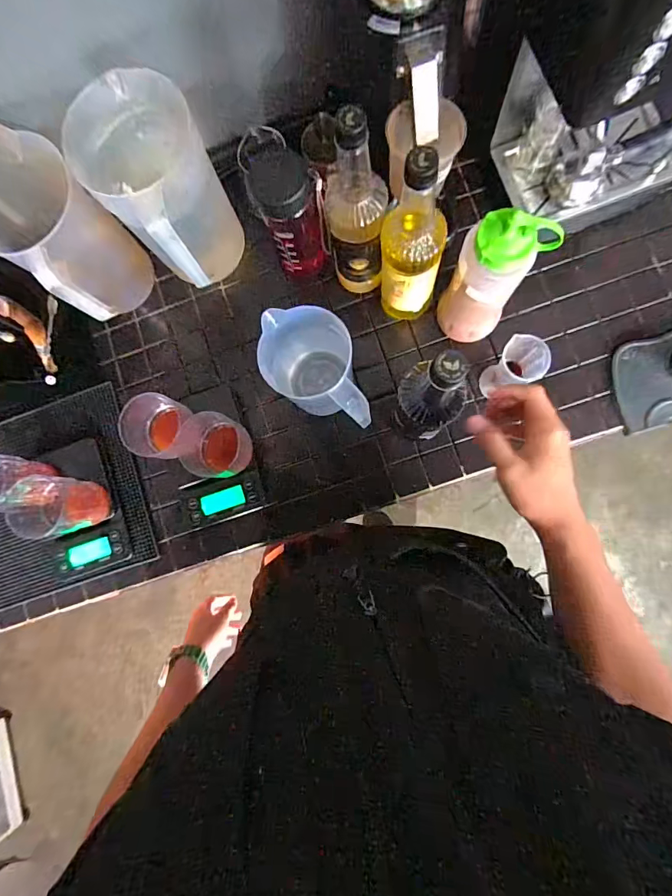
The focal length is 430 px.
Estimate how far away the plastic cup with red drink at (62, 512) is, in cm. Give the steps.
Opposite edges: (4, 520), (104, 488)
Real span: about 14.3 cm
Span in the image = sqrt((104 - 4)^2 + (520 - 488)^2) = 105 px
Depth = focal length * real span / span in the image = 430 * 14.3 / 105 = 58.6 cm
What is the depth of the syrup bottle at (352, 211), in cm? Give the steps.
Opposite edges: (362, 107), (347, 290)
Real span: about 22.6 cm
Span in the image = sqrt((362 - 347)^2 + (290 - 107)^2) = 184 px
Depth = focal length * real span / span in the image = 430 * 22.6 / 184 = 52.8 cm
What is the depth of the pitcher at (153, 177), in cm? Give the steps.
Opposite edges: (104, 72), (201, 289)
Real span: about 31.8 cm
Span in the image = sqrt((201 - 104)^2 + (289 - 72)^2) = 238 px
Depth = focal length * real span / span in the image = 430 * 31.8 / 238 = 57.5 cm
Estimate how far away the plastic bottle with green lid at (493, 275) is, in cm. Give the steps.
Opposite edges: (545, 217), (448, 337)
Real span: about 18.9 cm
Span in the image = sqrt((545 - 448)^2 + (337 - 217)^2) = 154 px
Depth = focal length * real span / span in the image = 430 * 18.9 / 154 = 52.8 cm
